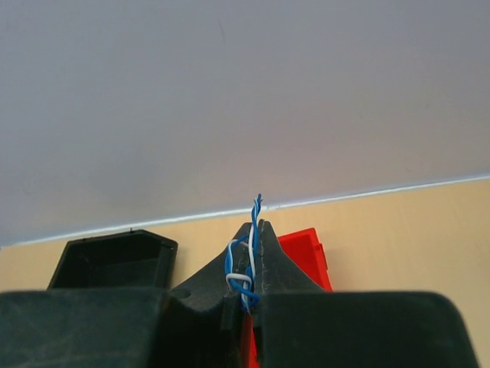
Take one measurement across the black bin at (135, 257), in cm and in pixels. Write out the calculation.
Physical span ≈ 18.2 cm
Edge pixels: (60, 259), (174, 259)
Apparent span = 174 - 60 = 114 px
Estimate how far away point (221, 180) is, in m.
0.577
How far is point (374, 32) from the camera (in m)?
0.375
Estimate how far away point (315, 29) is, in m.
0.374
